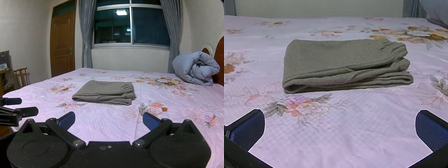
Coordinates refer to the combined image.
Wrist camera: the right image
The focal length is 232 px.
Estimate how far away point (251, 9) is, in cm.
185.7
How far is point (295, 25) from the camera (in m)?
1.215
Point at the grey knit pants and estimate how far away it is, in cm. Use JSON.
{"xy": [346, 66], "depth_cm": 49.2}
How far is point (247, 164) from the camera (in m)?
0.068
